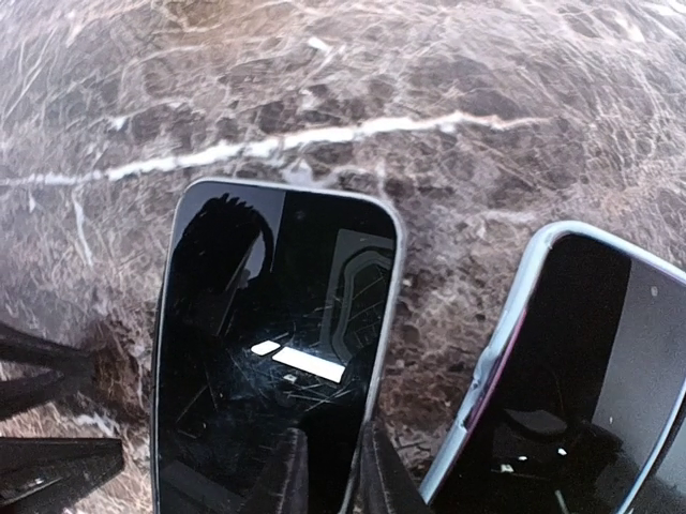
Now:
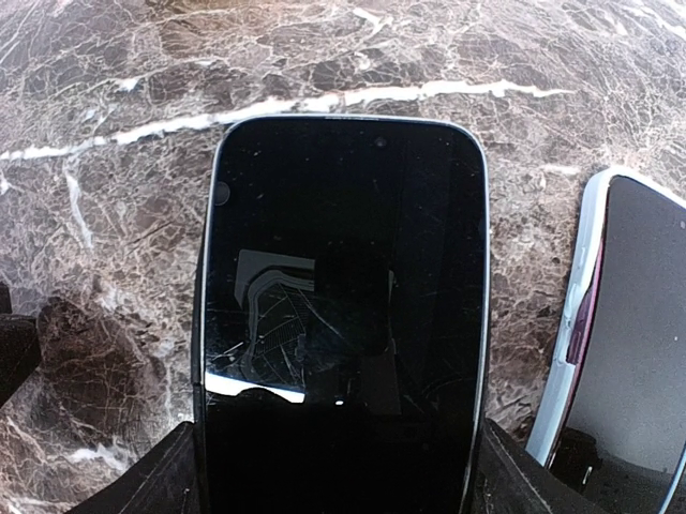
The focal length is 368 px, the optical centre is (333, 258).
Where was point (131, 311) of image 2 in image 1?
[117, 318]
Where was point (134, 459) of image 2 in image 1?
[118, 428]
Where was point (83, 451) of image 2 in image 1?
[84, 417]
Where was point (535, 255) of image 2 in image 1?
[455, 310]
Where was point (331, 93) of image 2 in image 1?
[272, 137]
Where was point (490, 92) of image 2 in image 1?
[437, 127]
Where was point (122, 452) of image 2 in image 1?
[110, 422]
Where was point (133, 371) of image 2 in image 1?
[118, 363]
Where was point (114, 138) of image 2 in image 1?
[106, 174]
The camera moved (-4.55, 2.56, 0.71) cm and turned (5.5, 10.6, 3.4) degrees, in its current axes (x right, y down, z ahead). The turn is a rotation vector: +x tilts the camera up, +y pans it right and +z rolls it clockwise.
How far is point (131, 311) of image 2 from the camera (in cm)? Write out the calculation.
Match in image 1: (117, 318)
Lens distortion: too large to triangulate
Depth by eye ≈ 10.3 cm
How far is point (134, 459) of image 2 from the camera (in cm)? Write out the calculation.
Match in image 1: (118, 428)
Lens distortion: too large to triangulate
Depth by eye ≈ 9.6 cm
